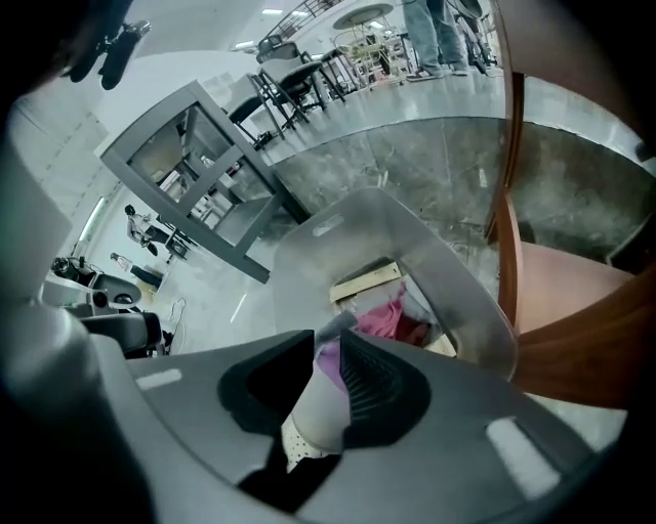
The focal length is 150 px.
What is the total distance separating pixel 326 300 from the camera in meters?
0.430

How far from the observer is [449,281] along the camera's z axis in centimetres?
19.9

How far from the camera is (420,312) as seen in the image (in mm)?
324

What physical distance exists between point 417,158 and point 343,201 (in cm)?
21.7

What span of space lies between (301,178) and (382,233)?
0.393m

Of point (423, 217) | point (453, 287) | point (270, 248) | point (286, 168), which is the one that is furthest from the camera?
point (270, 248)

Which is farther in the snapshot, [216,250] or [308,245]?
[216,250]

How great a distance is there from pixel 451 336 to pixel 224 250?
72.3 cm

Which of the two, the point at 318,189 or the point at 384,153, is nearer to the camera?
the point at 384,153

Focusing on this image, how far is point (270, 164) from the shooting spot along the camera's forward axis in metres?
0.597

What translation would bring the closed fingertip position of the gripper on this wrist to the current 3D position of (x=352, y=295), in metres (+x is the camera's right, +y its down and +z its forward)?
(0.075, 0.060, 0.325)

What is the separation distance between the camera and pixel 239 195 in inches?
39.20

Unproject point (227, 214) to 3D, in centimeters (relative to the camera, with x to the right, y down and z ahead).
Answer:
(-75.2, -30.7, 101.5)

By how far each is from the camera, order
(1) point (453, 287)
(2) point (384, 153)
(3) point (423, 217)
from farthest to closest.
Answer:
(3) point (423, 217)
(2) point (384, 153)
(1) point (453, 287)

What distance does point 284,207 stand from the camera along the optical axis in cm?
67.1

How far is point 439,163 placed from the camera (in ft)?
0.936

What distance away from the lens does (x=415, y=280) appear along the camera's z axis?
14.38 inches

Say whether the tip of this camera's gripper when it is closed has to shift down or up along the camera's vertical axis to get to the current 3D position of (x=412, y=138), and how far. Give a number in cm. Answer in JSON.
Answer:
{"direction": "up", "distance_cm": 31.4}

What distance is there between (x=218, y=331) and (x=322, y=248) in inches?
29.69

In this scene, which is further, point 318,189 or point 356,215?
point 318,189

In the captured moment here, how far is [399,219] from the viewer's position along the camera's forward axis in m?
0.267

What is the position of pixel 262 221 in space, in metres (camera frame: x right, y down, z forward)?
(-0.268, -0.140, 0.601)

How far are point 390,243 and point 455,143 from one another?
0.935 ft

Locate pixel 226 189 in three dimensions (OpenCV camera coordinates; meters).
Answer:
(-0.790, -0.510, 1.020)

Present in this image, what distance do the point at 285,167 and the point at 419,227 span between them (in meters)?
0.546

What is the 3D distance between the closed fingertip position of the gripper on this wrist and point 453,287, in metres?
0.212

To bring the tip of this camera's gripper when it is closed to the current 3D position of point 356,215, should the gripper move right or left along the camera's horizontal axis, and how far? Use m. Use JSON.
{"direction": "right", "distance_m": 0.071}
